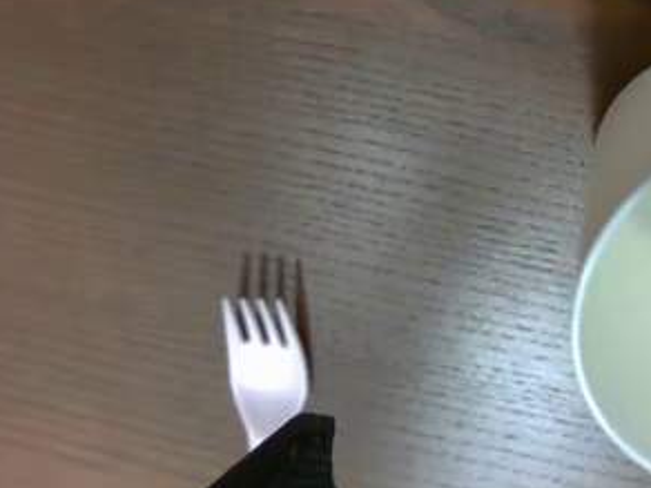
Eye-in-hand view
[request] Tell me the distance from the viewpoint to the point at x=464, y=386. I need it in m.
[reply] about 0.233 meters
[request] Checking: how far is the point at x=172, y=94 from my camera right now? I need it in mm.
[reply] about 210 millimeters
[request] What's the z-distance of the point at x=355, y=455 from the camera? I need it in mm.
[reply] about 258 millimeters
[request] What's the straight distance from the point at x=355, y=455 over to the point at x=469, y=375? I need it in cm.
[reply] about 5.4 centimeters
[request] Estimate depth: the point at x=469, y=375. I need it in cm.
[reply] about 23.1 centimeters
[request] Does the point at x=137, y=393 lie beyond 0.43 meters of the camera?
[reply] no
